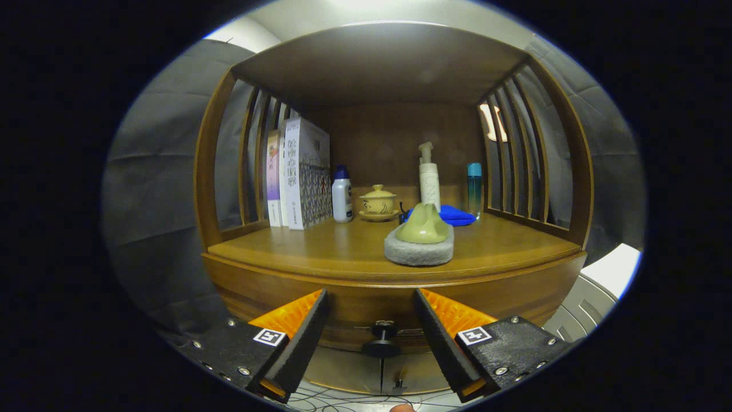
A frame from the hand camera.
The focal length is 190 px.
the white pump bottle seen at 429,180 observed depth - 0.408 meters
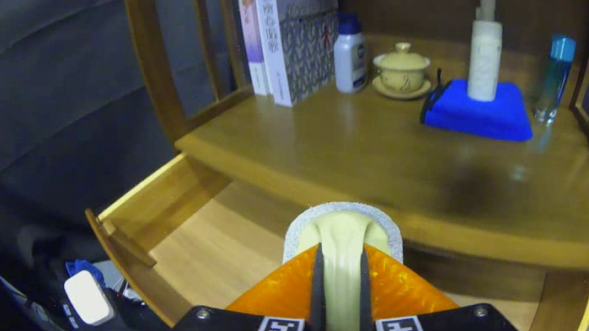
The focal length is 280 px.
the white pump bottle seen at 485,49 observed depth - 0.272 meters
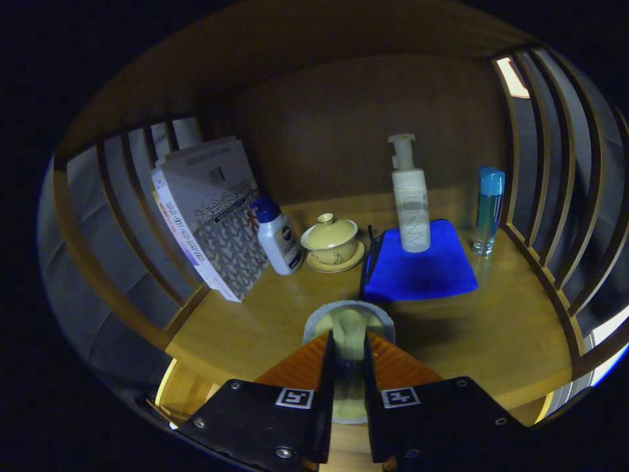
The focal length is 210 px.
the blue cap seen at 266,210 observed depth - 0.295 meters
